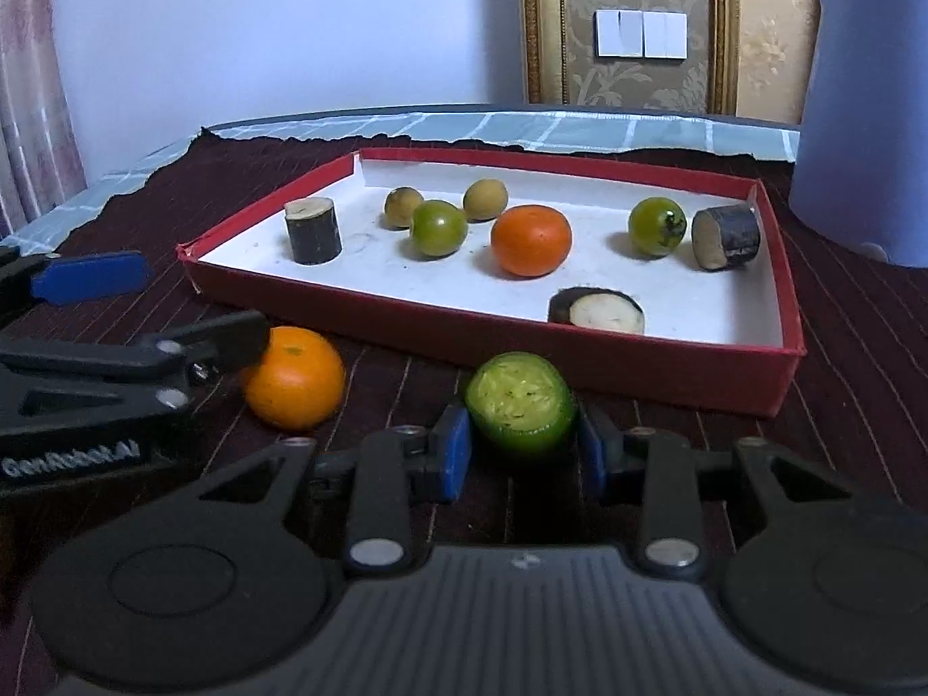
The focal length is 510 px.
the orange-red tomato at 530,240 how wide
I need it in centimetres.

4.3 cm or so.

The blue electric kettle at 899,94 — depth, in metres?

Around 0.235 m.

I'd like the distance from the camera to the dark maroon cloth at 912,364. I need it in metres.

Looks like 0.188 m.

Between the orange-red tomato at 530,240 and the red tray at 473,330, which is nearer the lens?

It's the red tray.

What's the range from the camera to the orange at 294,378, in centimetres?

Approximately 17.3 cm.

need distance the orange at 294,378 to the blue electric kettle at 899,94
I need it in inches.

Estimated: 14.3 in.

